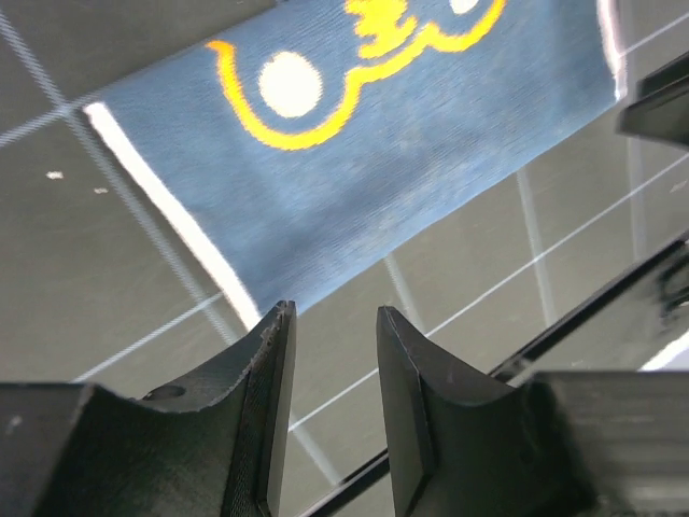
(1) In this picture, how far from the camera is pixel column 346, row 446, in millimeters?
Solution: Estimated at 302 millimeters.
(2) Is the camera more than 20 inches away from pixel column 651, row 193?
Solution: no
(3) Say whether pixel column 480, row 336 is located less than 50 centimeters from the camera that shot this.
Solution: yes
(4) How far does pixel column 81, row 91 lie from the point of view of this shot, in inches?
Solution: Estimated at 6.8 inches.
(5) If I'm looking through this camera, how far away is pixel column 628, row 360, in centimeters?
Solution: That's 41.1 centimeters.
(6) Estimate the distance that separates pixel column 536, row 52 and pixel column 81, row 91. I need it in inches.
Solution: It's about 8.9 inches.
